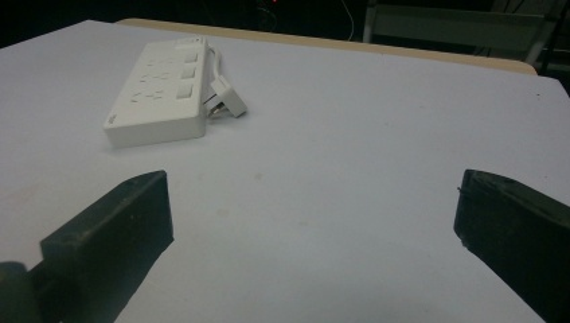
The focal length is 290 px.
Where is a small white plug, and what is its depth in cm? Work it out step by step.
Pixel: (230, 98)
Endpoints: (215, 79), (241, 113)
Size in pixels = sqrt((241 - 215)^2 + (113 - 79)^2) = 43 px
Actual size ≈ 4.3 cm
Depth = focal length * actual size / size in pixels = 290 * 4.3 / 43 = 29.0 cm
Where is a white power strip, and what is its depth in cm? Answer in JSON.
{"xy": [157, 115], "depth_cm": 27.0}
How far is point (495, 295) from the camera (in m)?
0.159
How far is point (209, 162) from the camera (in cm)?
25.3
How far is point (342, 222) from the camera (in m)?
0.200
